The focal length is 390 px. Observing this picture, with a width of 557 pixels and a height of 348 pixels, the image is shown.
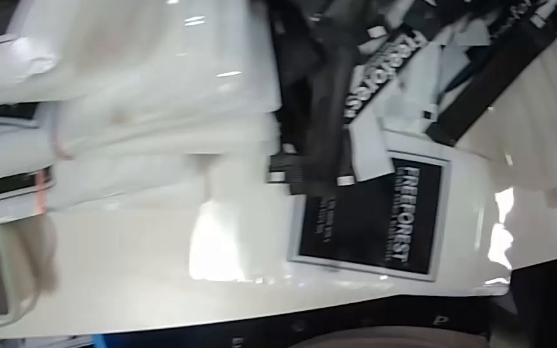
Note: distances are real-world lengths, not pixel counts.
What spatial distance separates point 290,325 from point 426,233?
204 millimetres

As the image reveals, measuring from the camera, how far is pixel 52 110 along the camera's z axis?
208mm

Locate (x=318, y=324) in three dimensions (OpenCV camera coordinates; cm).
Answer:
(4.3, 15.5, 38.7)

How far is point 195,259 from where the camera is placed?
287 millimetres

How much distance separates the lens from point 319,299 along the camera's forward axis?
0.891 ft

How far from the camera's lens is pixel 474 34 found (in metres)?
0.247

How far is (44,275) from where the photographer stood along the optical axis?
29.3 centimetres

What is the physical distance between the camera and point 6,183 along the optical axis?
0.839 feet

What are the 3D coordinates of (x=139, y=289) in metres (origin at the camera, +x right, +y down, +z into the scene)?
(-0.112, 0.091, 0.292)

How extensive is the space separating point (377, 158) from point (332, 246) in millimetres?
69

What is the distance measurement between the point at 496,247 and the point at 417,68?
14.1cm

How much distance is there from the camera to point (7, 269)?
0.256 meters

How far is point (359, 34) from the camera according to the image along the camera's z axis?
22.9cm

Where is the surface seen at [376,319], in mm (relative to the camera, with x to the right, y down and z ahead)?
(102, 147, 377)

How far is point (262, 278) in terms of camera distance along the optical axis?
10.98 inches
